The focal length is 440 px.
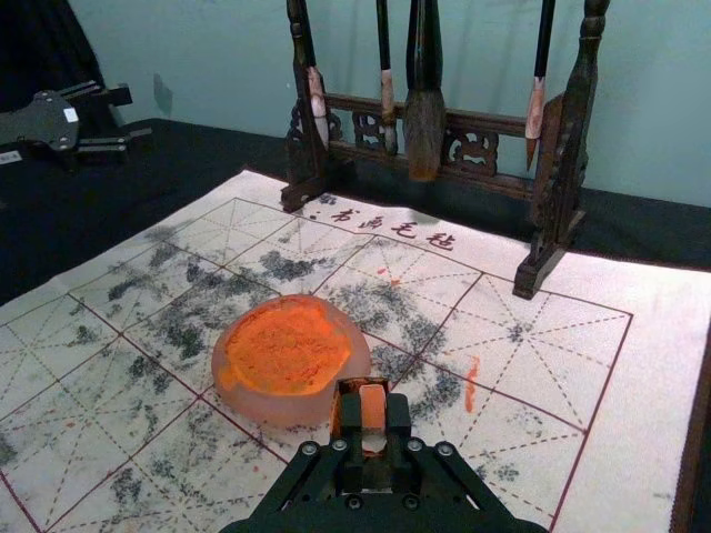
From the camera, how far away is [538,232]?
0.286 meters

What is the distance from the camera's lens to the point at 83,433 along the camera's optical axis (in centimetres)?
26.0

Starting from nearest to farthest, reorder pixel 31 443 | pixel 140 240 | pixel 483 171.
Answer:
pixel 31 443, pixel 483 171, pixel 140 240

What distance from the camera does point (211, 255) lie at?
402mm

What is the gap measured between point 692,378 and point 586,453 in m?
0.079

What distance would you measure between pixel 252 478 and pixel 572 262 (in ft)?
0.856

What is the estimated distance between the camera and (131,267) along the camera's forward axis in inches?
15.94

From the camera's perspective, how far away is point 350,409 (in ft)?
0.487

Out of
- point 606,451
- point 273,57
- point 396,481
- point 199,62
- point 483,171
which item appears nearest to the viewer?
point 396,481

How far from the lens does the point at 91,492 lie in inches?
9.09

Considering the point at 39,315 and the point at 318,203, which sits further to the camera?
the point at 318,203

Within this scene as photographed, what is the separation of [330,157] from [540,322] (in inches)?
10.52

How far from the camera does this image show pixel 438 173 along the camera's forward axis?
350 millimetres

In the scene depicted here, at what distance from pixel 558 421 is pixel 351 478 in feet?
0.466

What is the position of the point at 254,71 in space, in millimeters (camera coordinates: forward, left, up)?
(603, 136, 271)

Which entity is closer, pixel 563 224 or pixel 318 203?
pixel 563 224

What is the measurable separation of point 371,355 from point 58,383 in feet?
0.711

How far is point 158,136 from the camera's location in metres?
0.724

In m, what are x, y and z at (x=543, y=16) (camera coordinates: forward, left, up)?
(0.240, -0.106, 0.139)

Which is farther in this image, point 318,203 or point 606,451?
point 318,203

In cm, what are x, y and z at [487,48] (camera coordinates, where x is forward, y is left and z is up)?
(40.4, -12.5, 20.3)

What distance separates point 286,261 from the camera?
1.248ft

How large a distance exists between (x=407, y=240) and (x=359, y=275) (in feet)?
0.194
